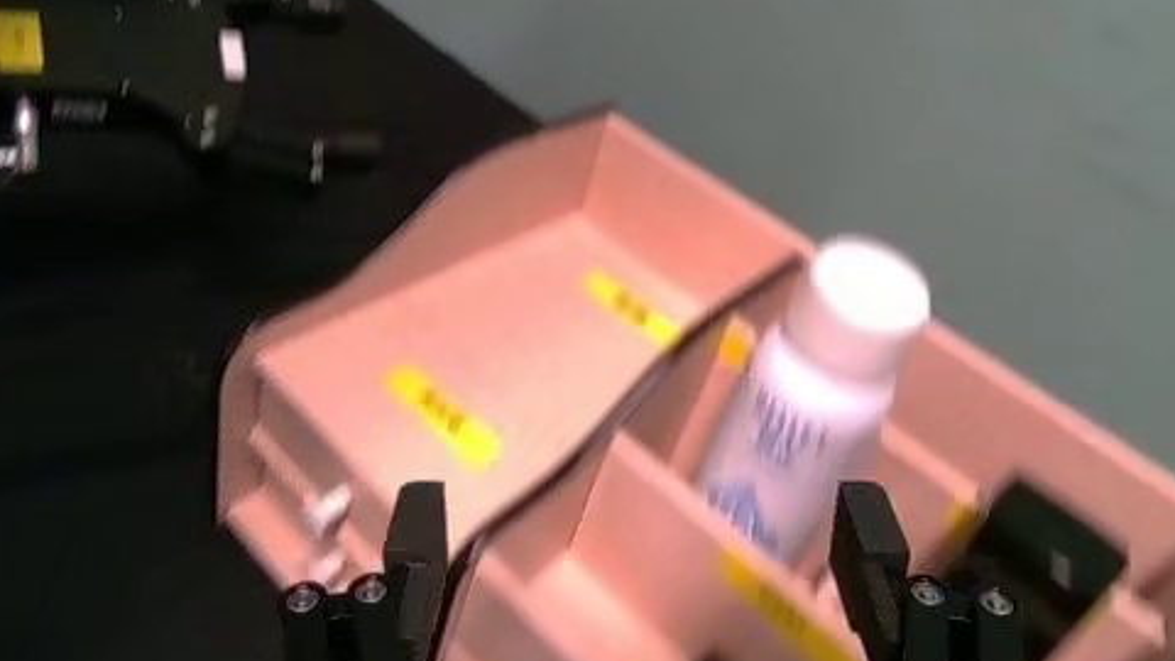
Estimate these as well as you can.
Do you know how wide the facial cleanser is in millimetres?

41 mm

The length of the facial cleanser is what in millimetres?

99 mm

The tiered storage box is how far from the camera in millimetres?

376 mm

